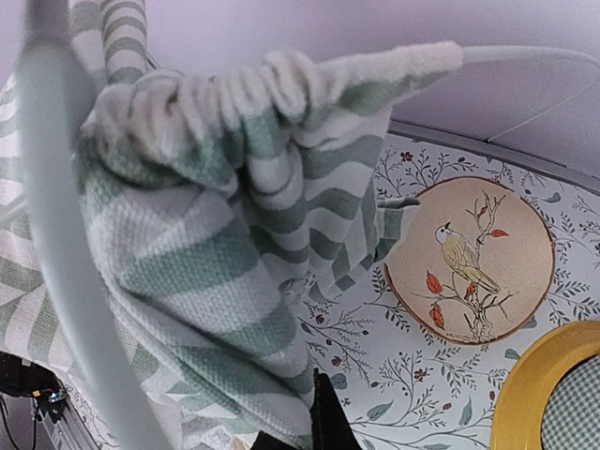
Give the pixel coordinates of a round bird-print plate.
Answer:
(473,258)

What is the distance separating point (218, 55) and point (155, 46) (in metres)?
0.213

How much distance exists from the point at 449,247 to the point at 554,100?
0.226 meters

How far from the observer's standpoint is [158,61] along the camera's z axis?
67.9 centimetres

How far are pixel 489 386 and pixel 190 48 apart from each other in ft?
2.476

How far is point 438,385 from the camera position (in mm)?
289

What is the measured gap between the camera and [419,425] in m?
0.276

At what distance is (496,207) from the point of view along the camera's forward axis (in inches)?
13.36

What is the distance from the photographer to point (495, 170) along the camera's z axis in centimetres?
37.4

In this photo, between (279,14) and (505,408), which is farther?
(279,14)

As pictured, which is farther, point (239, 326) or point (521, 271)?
point (521, 271)

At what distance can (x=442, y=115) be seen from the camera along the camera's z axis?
0.418 meters

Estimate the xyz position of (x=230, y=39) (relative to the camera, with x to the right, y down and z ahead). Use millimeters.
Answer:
(-128, -328, 498)

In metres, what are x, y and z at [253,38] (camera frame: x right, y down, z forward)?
(-0.081, -0.309, 0.471)

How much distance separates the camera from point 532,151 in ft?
1.208

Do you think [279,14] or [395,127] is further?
[395,127]

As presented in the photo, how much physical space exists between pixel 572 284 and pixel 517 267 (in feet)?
0.258

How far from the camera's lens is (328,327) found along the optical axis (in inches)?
14.39
